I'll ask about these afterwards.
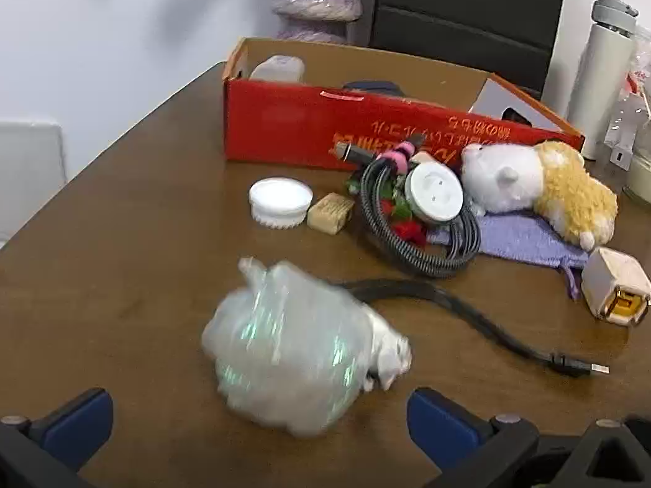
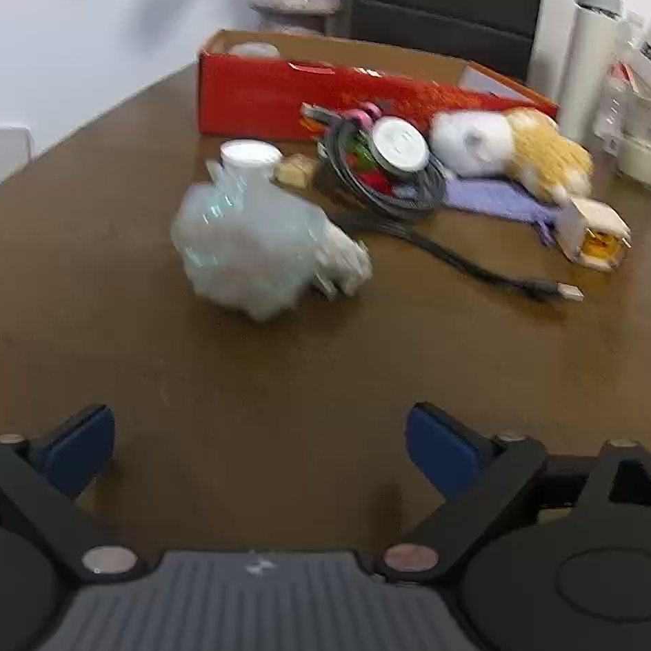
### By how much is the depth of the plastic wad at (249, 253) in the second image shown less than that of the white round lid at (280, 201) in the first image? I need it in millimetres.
101 mm

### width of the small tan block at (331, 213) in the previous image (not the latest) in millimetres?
around 25 mm

